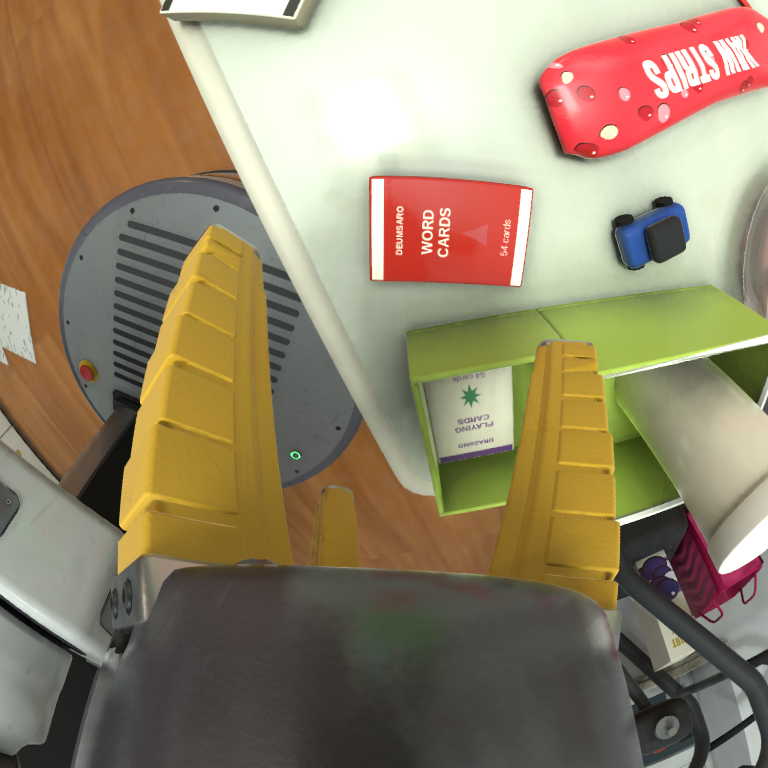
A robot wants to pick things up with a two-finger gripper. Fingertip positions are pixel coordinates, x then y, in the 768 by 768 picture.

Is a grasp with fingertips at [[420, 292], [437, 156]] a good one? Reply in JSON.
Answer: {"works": true}

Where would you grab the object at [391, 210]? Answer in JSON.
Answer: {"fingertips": [[444, 291], [451, 160]]}

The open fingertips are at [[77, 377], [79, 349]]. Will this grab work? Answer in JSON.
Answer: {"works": false, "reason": "misses"}

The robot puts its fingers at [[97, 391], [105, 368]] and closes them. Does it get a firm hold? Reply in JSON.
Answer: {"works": false, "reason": "misses"}

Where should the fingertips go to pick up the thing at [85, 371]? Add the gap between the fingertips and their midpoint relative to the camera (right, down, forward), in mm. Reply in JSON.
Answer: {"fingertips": [[74, 357], [101, 385]], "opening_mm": 73, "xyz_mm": [-526, -22, 498]}

